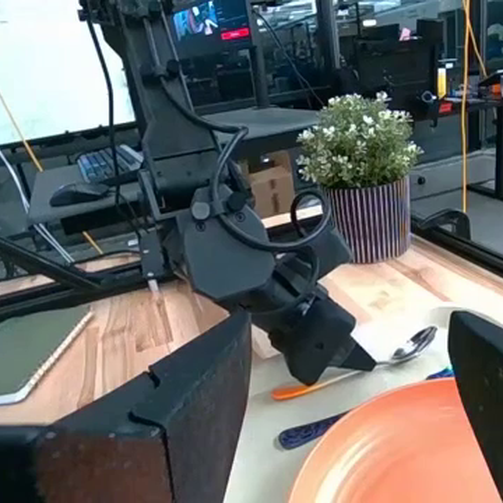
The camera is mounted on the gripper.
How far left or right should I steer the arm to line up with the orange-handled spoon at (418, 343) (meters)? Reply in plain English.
Relative to the jaws, the side-to-side position of the orange-handled spoon at (418, 343) is 0.105 meters right.
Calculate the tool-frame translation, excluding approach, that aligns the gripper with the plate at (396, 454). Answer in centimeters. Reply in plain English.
In gripper coordinates, pointing the fingers straight at the plate at (396, 454) calls for a shift of 5.6 centimeters right and 22.0 centimeters down.
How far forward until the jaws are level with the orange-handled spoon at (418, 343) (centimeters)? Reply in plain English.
Ignoring sideways offset, the orange-handled spoon at (418, 343) is ahead of the fingertips along the gripper's pointing direction by 32.9 centimeters.
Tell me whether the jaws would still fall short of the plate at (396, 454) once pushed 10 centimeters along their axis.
Yes
